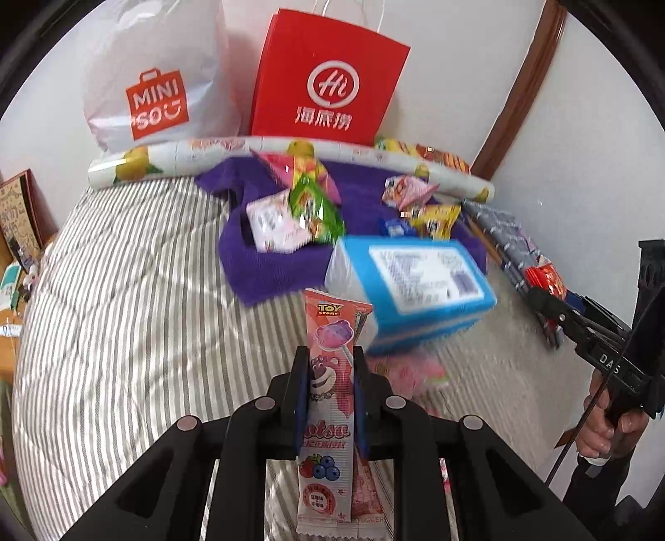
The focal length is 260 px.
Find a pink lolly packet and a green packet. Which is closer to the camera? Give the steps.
Pink lolly packet: pixel (405, 190), depth: about 35.8 cm
Green packet: pixel (312, 209), depth: about 24.7 cm
Depths: 24.7 < 35.8
Closer: green packet
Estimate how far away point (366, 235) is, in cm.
31.8
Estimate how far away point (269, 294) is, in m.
0.222
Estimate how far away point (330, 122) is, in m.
0.370
